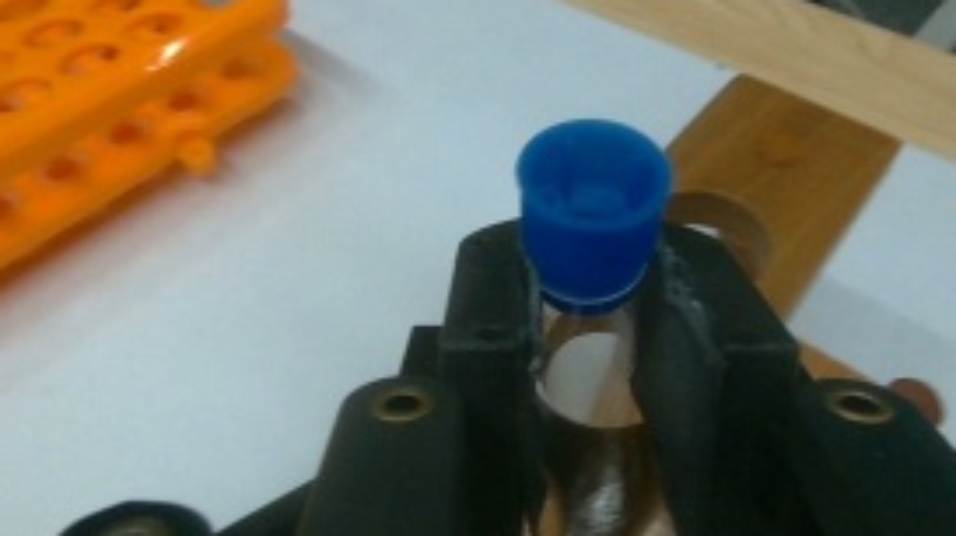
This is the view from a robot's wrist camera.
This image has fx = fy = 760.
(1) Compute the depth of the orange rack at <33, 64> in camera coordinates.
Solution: Roughly 8.9 in
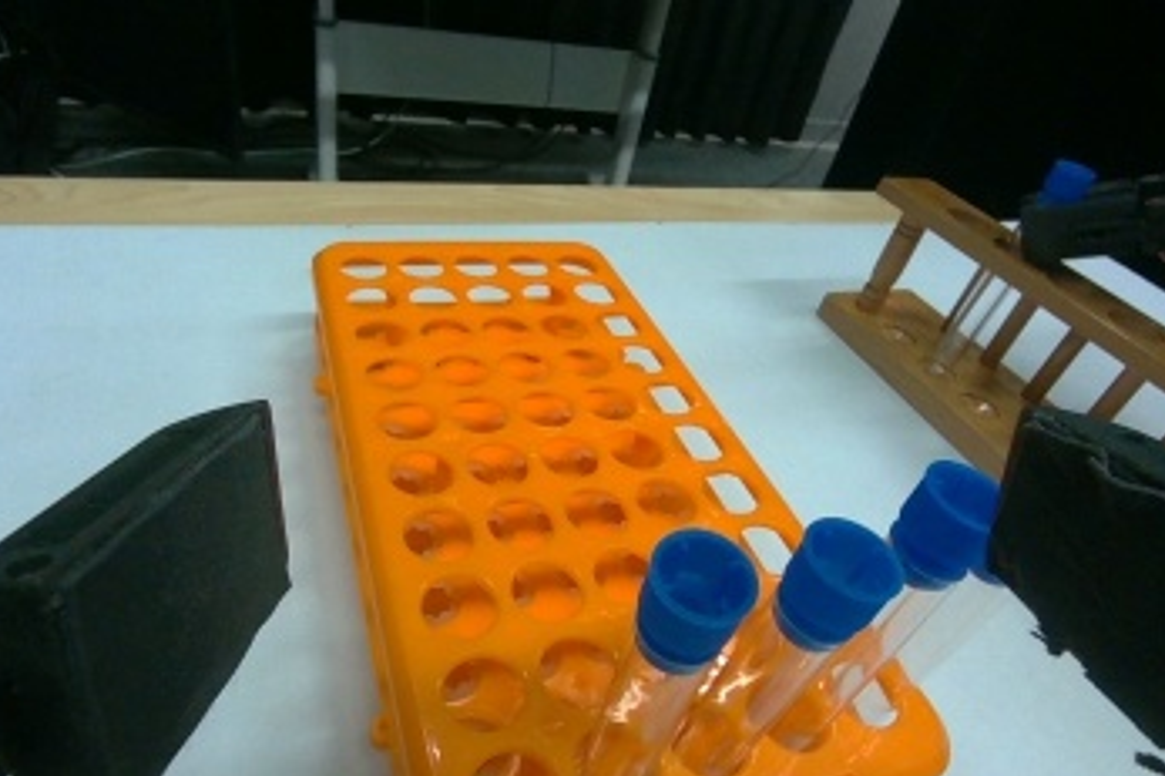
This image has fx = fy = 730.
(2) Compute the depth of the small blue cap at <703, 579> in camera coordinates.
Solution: Roughly 4.3 in
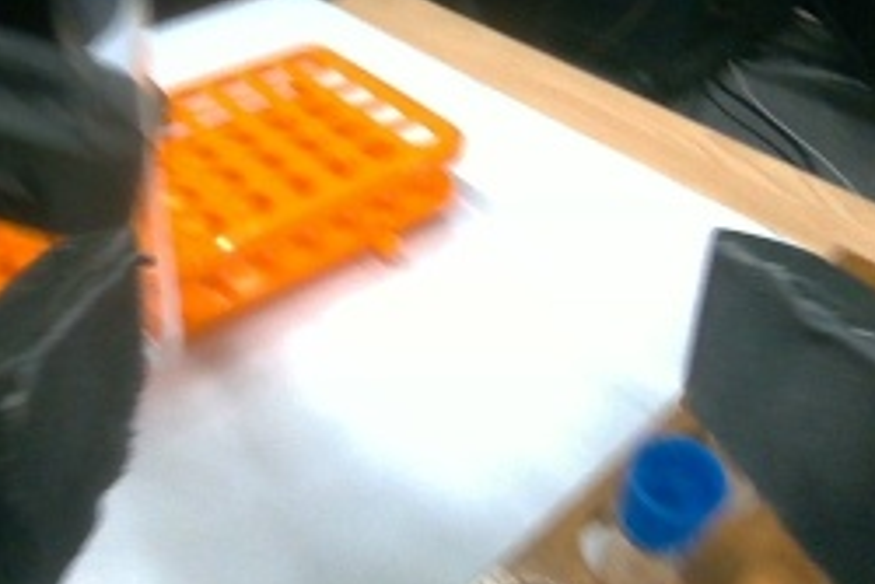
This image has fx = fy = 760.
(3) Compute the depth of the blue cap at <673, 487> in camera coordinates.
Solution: Roughly 5.1 in
